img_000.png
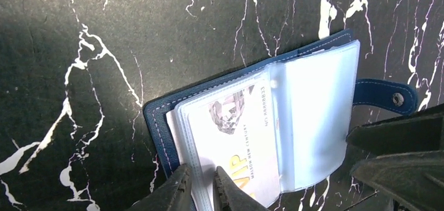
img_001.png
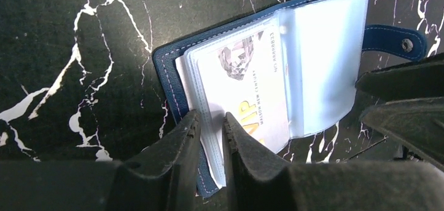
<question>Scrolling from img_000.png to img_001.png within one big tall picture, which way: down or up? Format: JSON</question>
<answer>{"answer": "down"}</answer>
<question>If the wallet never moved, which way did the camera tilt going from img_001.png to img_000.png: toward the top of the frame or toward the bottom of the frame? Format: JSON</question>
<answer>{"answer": "toward the top of the frame"}</answer>
